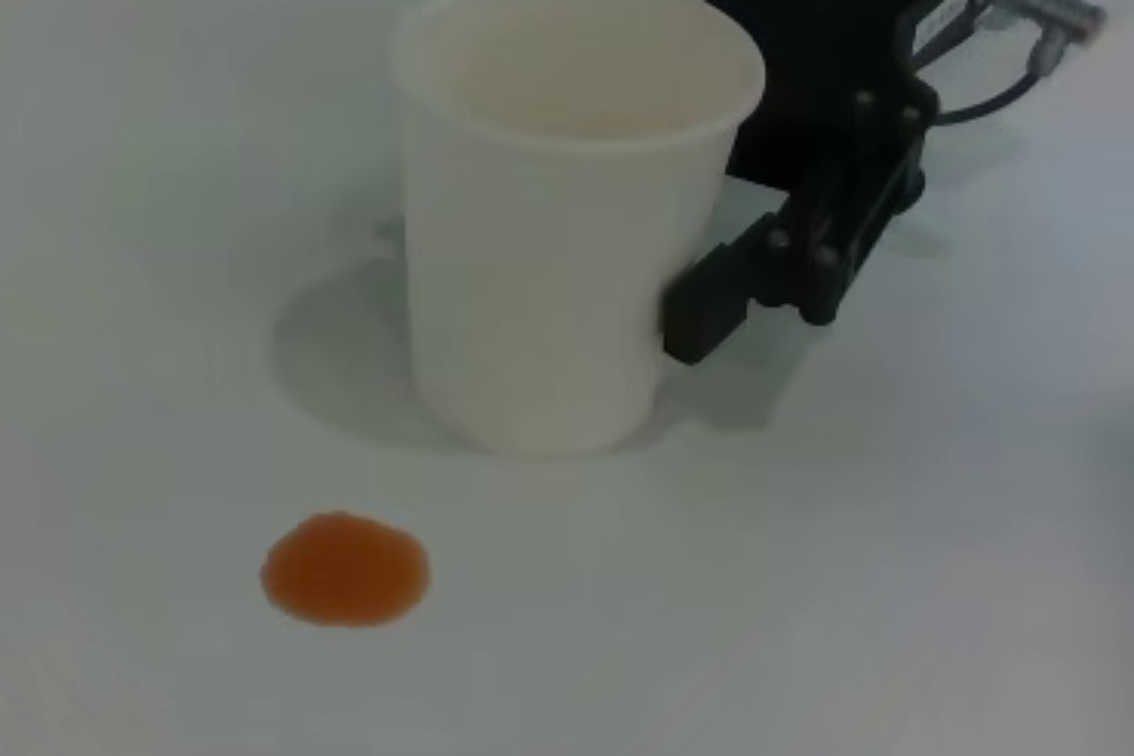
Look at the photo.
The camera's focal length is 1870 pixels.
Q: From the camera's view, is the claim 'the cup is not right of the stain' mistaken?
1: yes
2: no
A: 1: yes
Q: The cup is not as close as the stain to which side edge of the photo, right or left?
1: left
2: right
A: 1: left
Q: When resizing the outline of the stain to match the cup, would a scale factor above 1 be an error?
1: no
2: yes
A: 1: no
